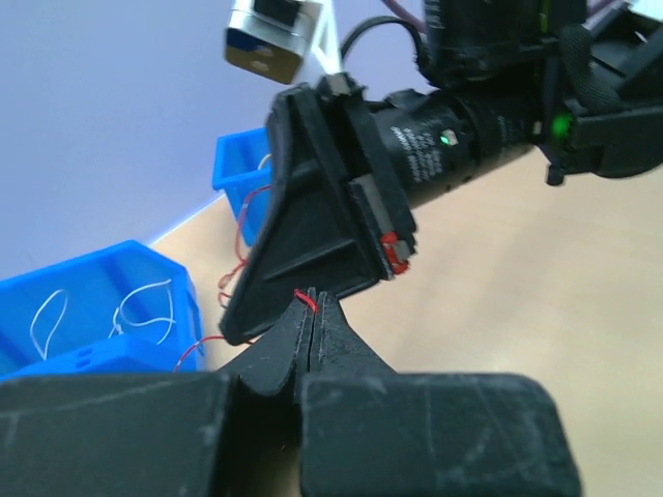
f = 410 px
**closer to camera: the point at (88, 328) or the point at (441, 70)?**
The point at (441, 70)

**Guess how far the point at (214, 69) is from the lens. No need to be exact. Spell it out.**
Sixty-three centimetres

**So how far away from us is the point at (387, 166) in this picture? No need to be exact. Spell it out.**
Eighteen centimetres

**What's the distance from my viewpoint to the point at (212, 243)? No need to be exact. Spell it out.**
Fifty-nine centimetres

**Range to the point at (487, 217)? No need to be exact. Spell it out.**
Fifty-four centimetres

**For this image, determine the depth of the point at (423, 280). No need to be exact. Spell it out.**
Forty-seven centimetres

